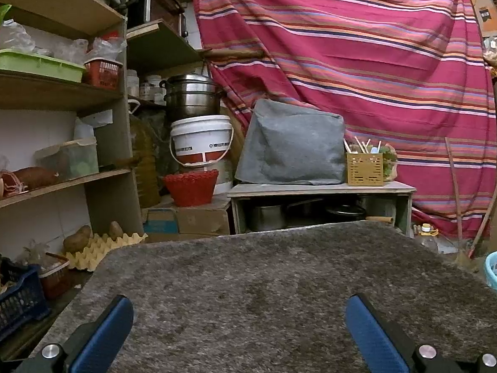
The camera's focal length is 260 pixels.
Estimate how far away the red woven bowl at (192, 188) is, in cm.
102.8
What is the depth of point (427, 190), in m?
1.217
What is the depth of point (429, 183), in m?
1.205
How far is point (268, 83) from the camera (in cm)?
118.4
